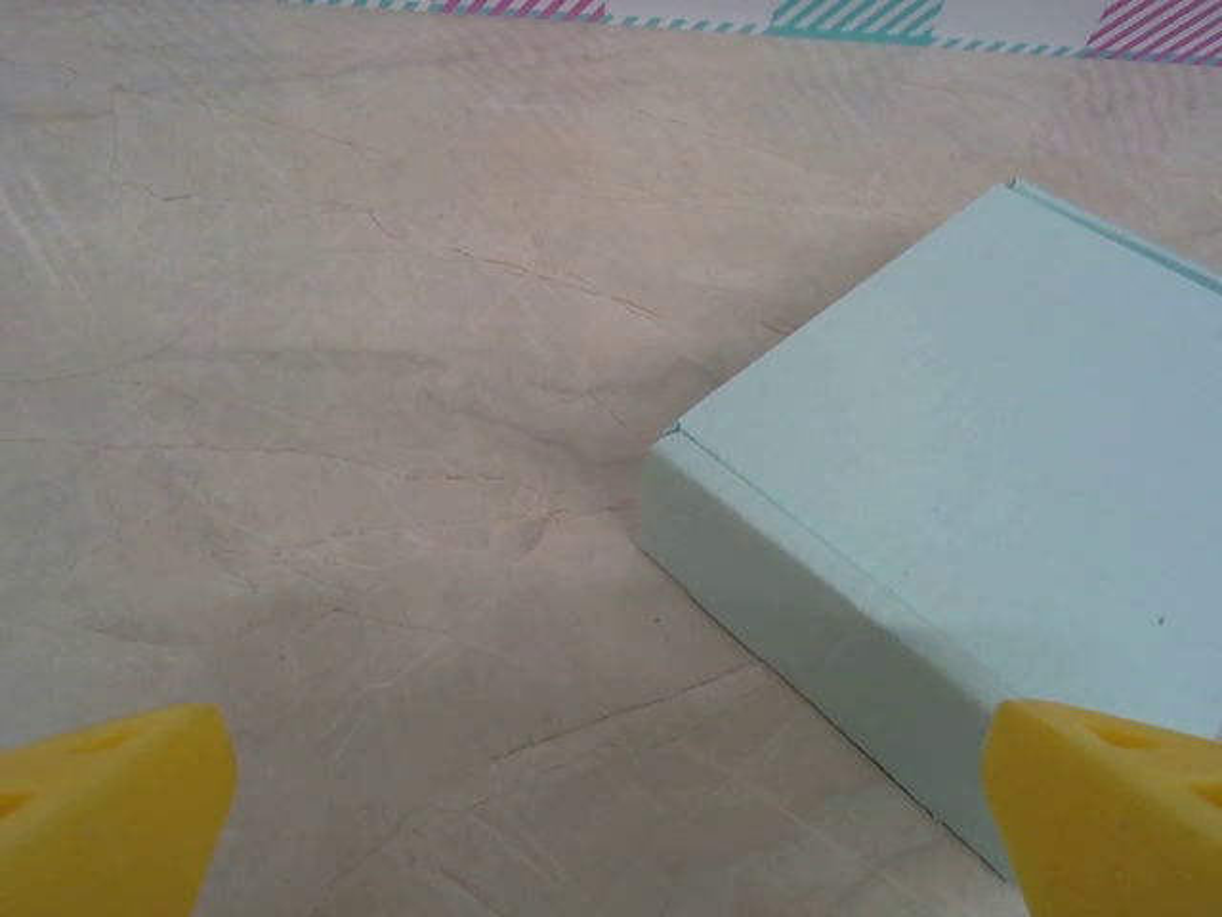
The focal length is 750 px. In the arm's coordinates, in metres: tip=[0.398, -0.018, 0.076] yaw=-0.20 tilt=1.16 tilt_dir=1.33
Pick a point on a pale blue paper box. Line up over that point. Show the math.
Pale blue paper box: pixel (948, 505)
Spot straight below the gripper: (576, 857)
Error right in the image ≈ 0.067 m
Error up in the image ≈ 0.051 m
Image right, in the arm's axes = (cos(yaw), sin(yaw)) = (cos(-0.20), sin(-0.20)) = (0.980, -0.199)
Image up, in the arm's axes = (-sin(yaw), cos(yaw)) = (0.199, 0.980)
Move = error right × image right + error up × image up = 0.067 × (0.980, -0.199) + 0.051 × (0.199, 0.980) = (0.076, 0.037) m
Goal = tip + move = (0.398, -0.018) + (0.076, 0.037) = (0.474, 0.019) m
Distance to move = √(0.076² + 0.037²) = 0.085 m
Lined up before moving (within 0.02 m)? 0.085 ≥ 0.02, so no
